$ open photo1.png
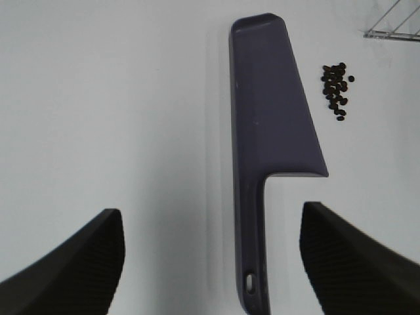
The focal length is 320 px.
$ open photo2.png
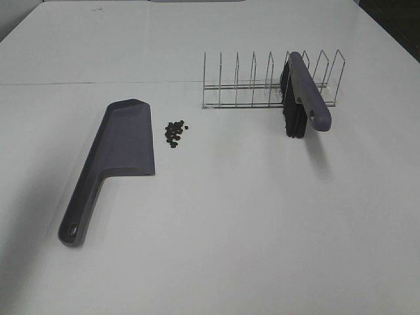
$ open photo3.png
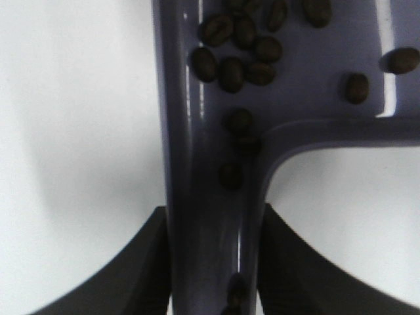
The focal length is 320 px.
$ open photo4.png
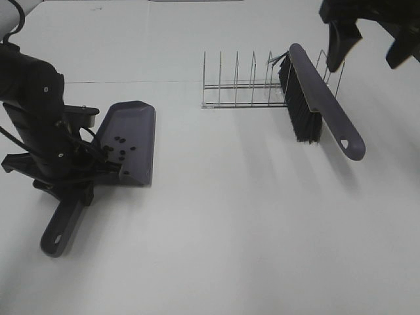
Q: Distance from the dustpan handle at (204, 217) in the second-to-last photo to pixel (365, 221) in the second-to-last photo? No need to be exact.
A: approx 7 cm
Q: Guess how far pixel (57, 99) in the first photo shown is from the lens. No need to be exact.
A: Close to 36 cm.
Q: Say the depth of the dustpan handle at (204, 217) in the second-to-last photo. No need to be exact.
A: 14 cm, roughly.
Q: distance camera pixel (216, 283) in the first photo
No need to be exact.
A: Looks like 34 cm.
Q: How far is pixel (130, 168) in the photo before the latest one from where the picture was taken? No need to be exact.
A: That's 14 cm.
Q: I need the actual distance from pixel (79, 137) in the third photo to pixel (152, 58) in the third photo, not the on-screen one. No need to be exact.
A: roughly 5 cm
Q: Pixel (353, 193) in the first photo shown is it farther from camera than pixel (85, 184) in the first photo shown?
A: Yes
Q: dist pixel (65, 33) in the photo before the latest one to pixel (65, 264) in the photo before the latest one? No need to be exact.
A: It comes to 11 cm.
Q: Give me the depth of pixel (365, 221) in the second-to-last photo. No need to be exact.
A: Maybe 14 cm.
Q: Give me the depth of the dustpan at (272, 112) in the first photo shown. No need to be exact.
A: Looks like 40 cm.
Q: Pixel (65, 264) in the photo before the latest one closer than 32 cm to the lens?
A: Yes
